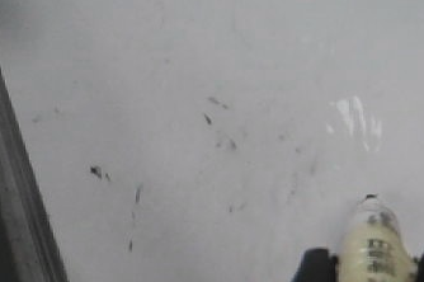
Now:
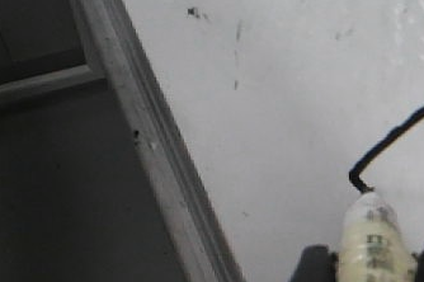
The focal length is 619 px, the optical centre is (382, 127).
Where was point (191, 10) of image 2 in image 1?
[93, 169]
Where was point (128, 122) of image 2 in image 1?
[20, 276]
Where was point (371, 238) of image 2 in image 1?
moved
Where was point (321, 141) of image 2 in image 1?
out of view
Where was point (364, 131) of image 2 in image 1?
out of view
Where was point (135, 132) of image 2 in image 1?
out of view
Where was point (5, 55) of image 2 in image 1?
out of view
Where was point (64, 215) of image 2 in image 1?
out of view
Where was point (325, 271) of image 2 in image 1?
on the gripper
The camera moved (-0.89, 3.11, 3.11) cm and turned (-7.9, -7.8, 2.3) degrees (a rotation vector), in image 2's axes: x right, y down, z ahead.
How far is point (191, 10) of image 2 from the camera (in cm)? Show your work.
In image 1: (93, 169)
Lens distortion: small
With the camera's turn undone = (93, 169) rotated by (7.9, 7.8, -2.3) degrees = (190, 93)
Shift in y = 93 - 10 = 83 px
Pixels from centre = 93 - 127 = -34 px
Depth = (focal length * move down - pixels from centre * move ahead) / shift = (619 * 3.11 - (-34) * 3.11) / 83 = (1925.09 - (-105.74)) / 83 = 2030.83 / 83 = 24.5 cm
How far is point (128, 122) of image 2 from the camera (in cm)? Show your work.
In image 1: (20, 276)
Lens distortion: too large to triangulate
Depth ~ 24.9 cm
